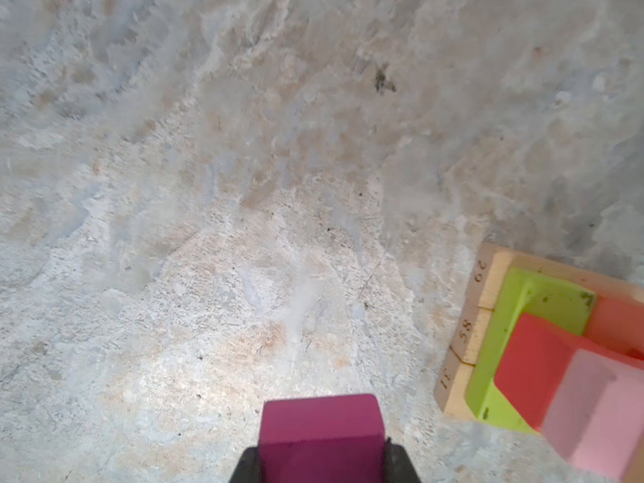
* **camera range to point (543,192):** 7 inches.
* **farther item, the magenta cube at (319,479) vs point (423,369):** Point (423,369).
* **real distance point (1,1) to the magenta cube at (319,479):** 8 inches.
